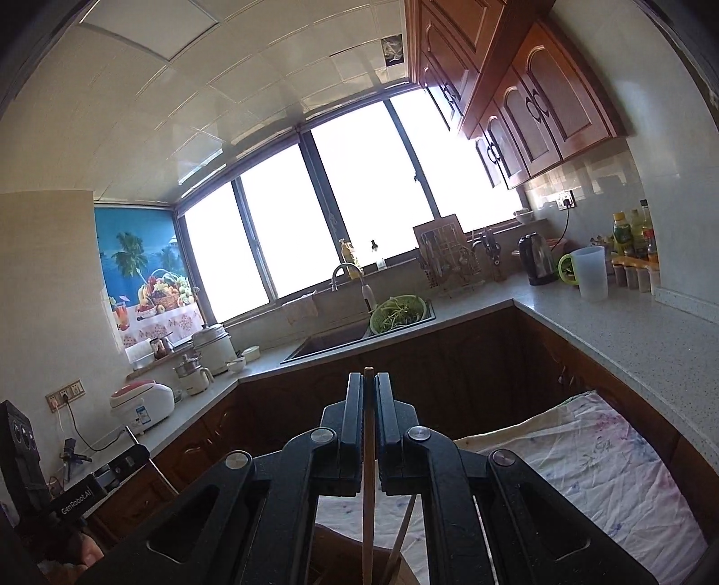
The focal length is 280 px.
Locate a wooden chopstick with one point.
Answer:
[369,486]

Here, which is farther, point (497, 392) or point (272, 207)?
point (272, 207)

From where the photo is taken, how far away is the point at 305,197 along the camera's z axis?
1.857 metres

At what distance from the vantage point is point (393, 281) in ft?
5.407

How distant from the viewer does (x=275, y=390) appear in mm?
1326

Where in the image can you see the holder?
[332, 562]

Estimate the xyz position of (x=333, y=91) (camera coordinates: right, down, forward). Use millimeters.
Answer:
(-211, -1444, 1419)

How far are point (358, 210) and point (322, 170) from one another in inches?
15.96

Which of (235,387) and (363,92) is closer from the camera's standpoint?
(235,387)

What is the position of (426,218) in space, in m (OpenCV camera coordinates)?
(0.401, -0.594, 1.731)

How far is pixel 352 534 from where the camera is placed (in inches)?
13.03

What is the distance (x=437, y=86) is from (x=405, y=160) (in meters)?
0.596

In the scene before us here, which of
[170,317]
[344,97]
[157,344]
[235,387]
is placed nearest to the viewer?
[235,387]

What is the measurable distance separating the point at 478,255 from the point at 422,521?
4.418ft

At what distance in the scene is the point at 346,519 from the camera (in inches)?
14.59

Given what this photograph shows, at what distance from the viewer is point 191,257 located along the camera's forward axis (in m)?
2.059

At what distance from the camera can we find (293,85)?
3.906ft

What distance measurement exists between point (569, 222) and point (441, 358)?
1.021 meters

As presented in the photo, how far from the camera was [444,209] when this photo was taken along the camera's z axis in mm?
1699
